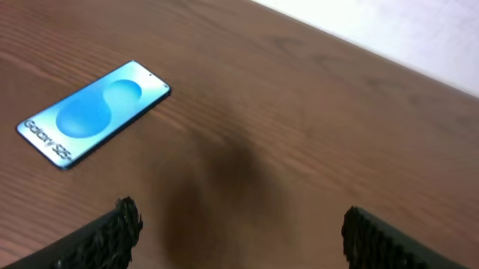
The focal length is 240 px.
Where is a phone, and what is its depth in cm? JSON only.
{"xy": [75, 125], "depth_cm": 27.1}
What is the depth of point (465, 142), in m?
0.438
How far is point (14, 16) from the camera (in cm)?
33.6
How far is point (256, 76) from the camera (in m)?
0.391
